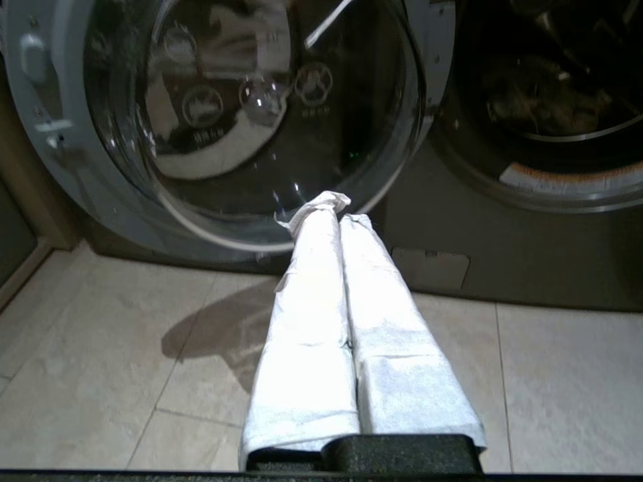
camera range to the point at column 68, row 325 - 1041 mm
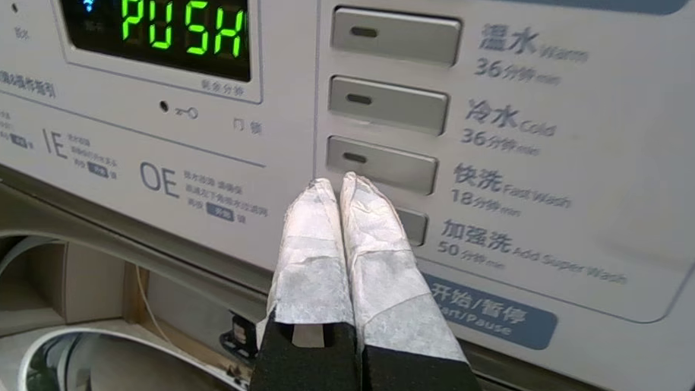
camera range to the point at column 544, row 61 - 111 mm
